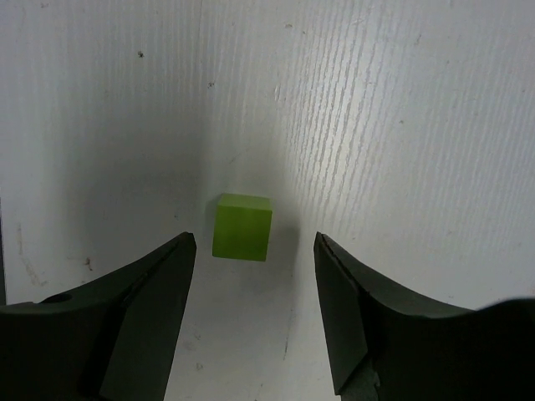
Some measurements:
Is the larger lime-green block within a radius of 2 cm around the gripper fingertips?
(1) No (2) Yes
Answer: 2
